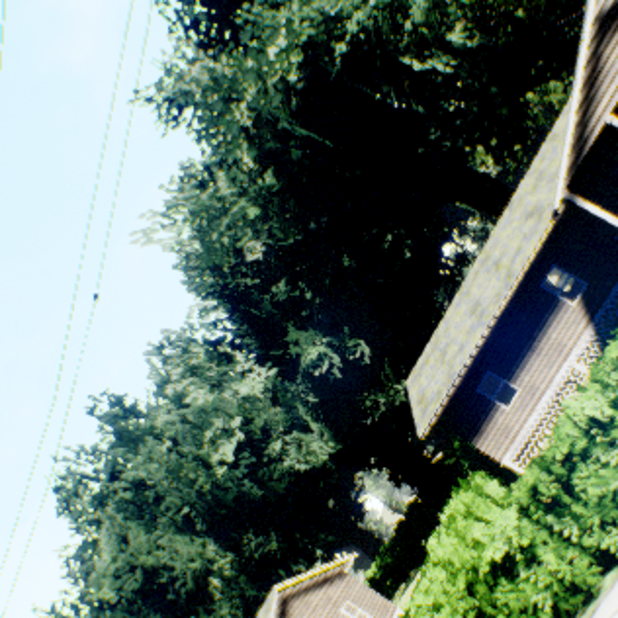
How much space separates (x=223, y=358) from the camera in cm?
4676

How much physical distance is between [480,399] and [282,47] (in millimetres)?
22946

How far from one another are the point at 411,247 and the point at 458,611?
99.3 feet

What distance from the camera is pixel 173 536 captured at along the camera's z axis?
205 feet

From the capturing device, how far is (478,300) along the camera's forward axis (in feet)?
86.4

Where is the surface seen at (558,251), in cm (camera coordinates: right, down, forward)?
(988, -223, 2364)

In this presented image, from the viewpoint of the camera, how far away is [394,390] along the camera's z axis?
4011 centimetres

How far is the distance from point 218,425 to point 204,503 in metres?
9.20

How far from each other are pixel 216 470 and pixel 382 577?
1759 centimetres

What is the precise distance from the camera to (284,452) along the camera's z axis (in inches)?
2407

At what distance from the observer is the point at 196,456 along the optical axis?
2348 inches

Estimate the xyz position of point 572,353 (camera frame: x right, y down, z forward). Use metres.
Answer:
(10.52, 1.78, 23.54)

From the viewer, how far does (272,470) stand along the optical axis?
186ft

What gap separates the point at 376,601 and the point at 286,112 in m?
27.3

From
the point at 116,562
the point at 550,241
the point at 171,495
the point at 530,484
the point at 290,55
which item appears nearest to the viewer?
the point at 530,484

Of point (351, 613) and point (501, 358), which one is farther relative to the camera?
point (351, 613)

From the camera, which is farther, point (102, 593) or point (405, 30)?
point (102, 593)

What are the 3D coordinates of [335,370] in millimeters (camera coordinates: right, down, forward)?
(1834, 3906, 38422)

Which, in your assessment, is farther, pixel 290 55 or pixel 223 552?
pixel 223 552

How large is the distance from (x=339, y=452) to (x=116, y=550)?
28.3m

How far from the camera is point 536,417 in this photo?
24392 millimetres

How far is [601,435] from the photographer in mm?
10466

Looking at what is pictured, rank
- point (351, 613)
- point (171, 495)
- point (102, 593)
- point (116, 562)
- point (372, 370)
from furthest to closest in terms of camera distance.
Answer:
1. point (102, 593)
2. point (116, 562)
3. point (171, 495)
4. point (372, 370)
5. point (351, 613)
